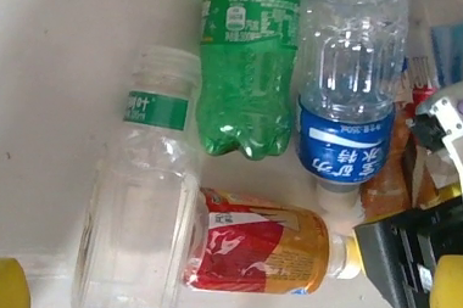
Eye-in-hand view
[request] how wide is the red-label bottle, more than 0.07 m? True or false?
[reply] false
